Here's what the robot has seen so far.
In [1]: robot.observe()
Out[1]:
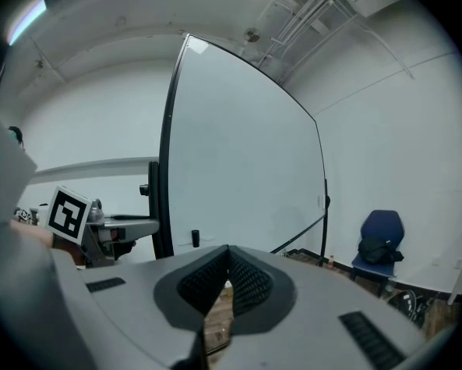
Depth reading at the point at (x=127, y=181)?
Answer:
1.019 meters
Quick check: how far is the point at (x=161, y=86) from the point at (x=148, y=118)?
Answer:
0.508 meters
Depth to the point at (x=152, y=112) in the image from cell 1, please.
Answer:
1.065 meters
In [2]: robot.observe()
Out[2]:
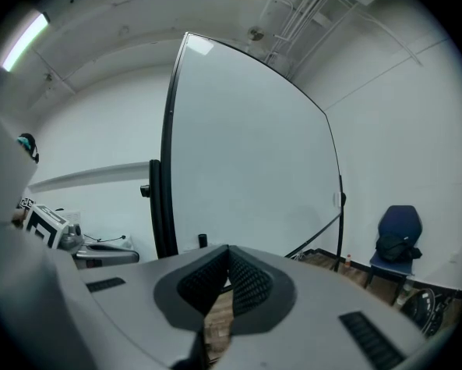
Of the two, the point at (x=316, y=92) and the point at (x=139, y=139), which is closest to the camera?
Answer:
the point at (x=139, y=139)
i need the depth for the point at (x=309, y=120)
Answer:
0.702 meters
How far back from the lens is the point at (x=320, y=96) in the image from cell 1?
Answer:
1.244 meters
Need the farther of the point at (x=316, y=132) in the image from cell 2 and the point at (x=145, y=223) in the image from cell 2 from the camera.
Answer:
the point at (x=145, y=223) in the image from cell 2
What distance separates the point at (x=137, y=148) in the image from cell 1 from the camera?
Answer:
1.021 meters
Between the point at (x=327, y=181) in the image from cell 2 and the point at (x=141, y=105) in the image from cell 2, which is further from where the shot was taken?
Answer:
the point at (x=141, y=105) in the image from cell 2
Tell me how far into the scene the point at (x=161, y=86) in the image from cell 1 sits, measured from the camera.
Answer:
1.100 meters
